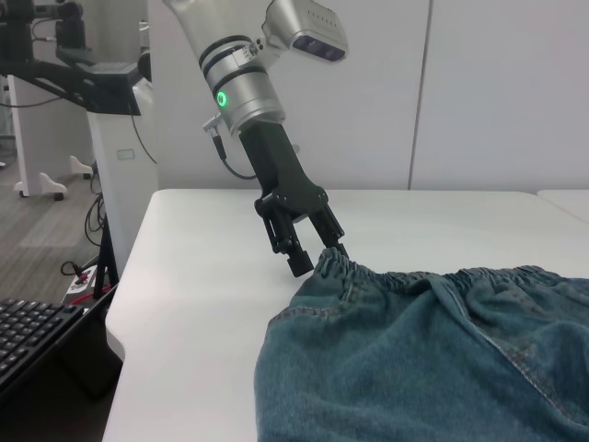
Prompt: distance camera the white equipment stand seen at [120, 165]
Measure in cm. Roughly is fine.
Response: 169 cm.

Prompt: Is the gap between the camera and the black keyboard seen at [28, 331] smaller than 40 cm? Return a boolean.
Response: False

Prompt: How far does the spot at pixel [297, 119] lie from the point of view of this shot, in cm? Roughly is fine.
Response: 83 cm.

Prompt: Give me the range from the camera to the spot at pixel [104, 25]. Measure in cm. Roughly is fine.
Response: 191 cm.

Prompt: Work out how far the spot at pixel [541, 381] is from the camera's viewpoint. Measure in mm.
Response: 394 mm.

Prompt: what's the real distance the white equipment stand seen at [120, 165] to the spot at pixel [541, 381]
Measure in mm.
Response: 1504 mm.

